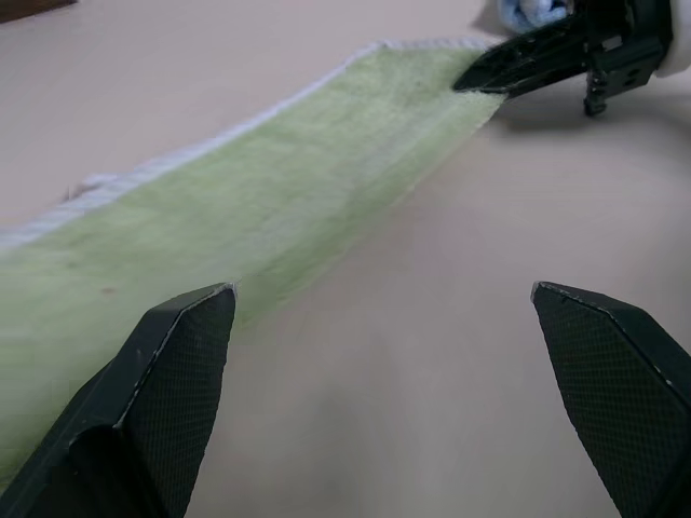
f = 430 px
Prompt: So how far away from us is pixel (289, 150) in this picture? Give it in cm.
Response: 23.8 cm

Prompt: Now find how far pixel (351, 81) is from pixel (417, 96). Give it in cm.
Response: 4.6 cm

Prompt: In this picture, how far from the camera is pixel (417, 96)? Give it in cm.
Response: 27.3 cm

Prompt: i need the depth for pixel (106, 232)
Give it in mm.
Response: 194 mm

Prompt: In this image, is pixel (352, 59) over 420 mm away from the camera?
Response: No

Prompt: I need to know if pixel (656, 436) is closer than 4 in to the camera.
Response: Yes

